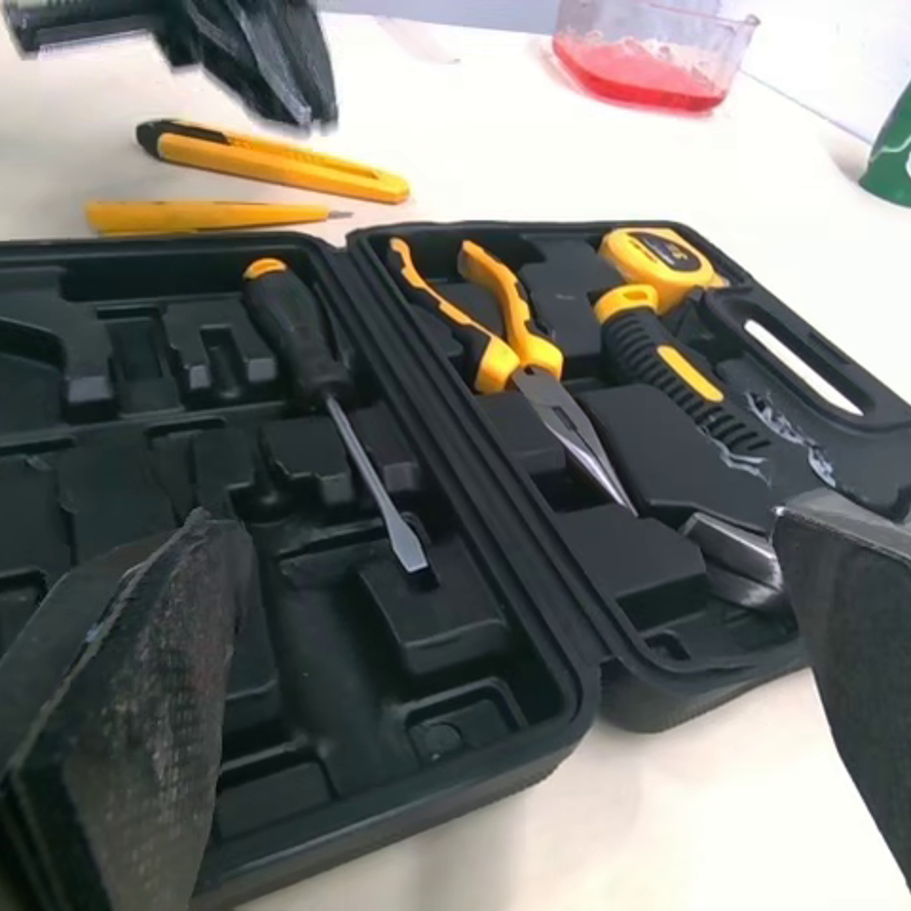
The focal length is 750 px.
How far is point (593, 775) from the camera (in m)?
0.182
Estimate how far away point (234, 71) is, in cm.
21.2
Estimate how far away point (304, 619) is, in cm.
18.9
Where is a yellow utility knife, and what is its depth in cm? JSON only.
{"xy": [278, 166], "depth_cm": 39.8}
